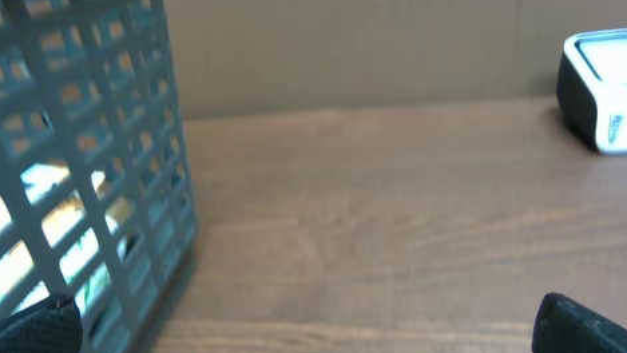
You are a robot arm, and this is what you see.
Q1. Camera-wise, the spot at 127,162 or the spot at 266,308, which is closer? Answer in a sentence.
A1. The closer one is the spot at 127,162.

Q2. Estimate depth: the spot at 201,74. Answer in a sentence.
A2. It's about 65.8 centimetres away.

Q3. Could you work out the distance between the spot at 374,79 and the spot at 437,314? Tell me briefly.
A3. roughly 39.0 centimetres

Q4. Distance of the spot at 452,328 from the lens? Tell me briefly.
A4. Approximately 29.6 centimetres.

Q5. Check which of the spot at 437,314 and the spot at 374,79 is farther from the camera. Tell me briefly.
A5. The spot at 374,79, I'd say.

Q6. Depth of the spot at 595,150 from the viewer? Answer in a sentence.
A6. That's 45.5 centimetres.

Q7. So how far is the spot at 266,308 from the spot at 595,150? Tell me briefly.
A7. Best guess: 37.3 centimetres.

